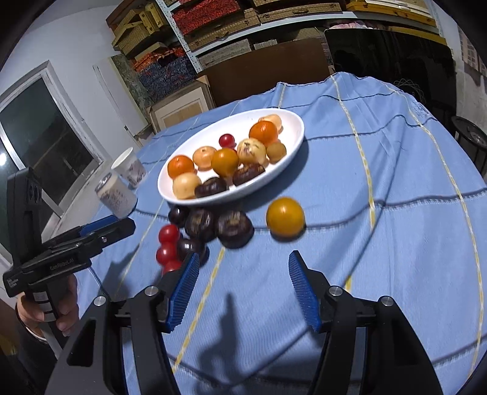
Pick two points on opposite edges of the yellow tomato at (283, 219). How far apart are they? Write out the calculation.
True size ≈ 3.7 cm
Opposite edges: (267, 227), (303, 210)
Size in pixels = √((303 - 267)² + (227 - 210)²) = 40 px
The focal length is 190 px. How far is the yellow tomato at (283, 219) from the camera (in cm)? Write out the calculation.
Distance = focal length · true size / size in pixels = 190 · 3.7 / 40 = 17.6 cm
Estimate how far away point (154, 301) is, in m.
0.067
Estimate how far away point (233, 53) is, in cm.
97.0
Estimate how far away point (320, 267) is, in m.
0.146
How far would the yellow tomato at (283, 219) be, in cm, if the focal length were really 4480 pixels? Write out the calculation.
Distance = focal length · true size / size in pixels = 4480 · 3.7 / 40 = 414.4 cm
